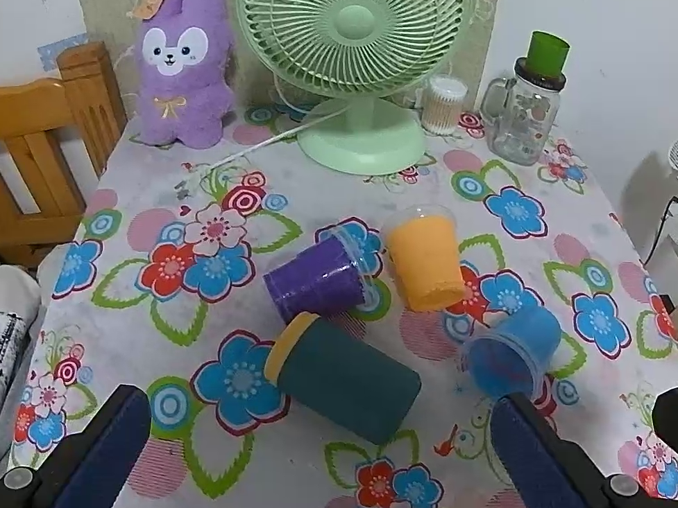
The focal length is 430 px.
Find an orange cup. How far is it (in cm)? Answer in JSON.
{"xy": [425, 260], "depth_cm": 36.9}
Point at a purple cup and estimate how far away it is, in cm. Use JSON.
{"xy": [314, 279], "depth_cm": 35.1}
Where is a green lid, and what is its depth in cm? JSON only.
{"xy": [547, 55], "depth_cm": 43.2}
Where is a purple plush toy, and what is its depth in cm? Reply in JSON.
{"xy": [182, 63], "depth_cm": 47.4}
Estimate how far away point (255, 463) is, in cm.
30.7
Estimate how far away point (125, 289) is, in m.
0.408
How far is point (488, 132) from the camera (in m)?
0.597
